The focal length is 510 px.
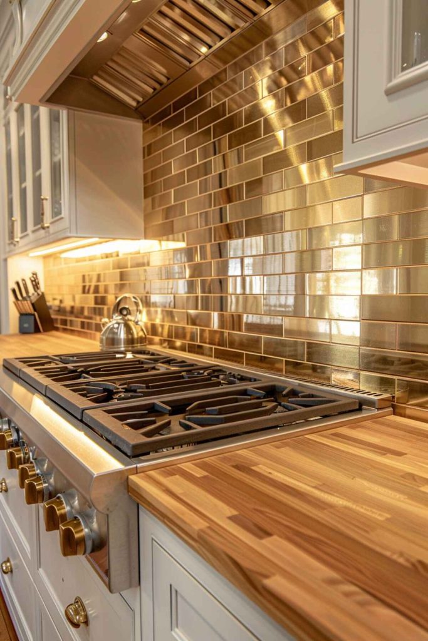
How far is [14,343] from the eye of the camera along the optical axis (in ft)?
8.39

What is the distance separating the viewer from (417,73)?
0.60 metres

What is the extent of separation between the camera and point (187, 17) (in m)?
1.46

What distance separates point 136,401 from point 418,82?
77 cm

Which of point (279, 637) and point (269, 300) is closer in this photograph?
point (279, 637)

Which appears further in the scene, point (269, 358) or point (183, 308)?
point (183, 308)

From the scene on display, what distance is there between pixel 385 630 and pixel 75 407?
2.51 ft

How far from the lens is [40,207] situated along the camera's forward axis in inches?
99.0

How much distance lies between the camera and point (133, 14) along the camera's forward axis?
140cm

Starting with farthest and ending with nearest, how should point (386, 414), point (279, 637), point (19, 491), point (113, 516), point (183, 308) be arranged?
point (183, 308) → point (19, 491) → point (386, 414) → point (113, 516) → point (279, 637)

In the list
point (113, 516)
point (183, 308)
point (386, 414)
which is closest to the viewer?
point (113, 516)

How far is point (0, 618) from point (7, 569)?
0.41m

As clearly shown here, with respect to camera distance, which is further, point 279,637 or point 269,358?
point 269,358

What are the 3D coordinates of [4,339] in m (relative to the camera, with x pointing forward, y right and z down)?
(2.81, -1.15, 0.10)

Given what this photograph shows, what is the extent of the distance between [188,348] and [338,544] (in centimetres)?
142

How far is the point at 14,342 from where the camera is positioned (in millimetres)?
2592

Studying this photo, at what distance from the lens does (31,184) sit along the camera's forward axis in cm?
265

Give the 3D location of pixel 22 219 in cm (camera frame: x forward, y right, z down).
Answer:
(289, -108, -57)

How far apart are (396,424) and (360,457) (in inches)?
9.3

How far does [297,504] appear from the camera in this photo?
63 centimetres

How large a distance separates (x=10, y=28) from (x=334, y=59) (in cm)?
231

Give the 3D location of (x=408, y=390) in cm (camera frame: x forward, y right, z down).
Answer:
(108, 41, 15)

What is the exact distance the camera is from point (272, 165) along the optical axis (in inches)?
57.0
